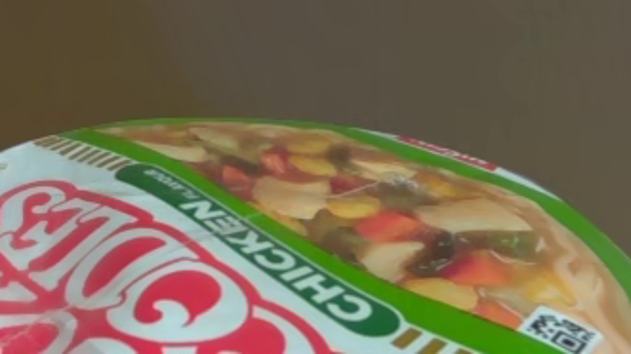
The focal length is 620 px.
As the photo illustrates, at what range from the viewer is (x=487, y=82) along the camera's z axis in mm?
252

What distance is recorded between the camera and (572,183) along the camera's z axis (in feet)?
0.926

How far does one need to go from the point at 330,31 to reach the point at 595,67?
0.342ft

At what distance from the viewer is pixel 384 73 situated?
0.247 meters

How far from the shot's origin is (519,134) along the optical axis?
0.266 metres

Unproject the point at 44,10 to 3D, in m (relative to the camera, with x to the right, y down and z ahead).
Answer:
(-0.101, -0.062, 0.225)

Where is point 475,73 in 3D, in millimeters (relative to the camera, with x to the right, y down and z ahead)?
(62, -40, 249)

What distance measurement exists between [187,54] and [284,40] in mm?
38

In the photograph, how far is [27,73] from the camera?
239 mm

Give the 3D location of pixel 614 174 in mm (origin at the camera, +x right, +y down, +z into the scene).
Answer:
(130, -1, 280)

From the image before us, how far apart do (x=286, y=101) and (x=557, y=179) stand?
0.125 meters

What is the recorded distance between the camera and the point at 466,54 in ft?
0.801

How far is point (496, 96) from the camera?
25.5 cm

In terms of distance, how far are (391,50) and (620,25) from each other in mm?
84

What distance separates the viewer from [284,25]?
23.4 cm

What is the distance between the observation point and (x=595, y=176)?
0.280m
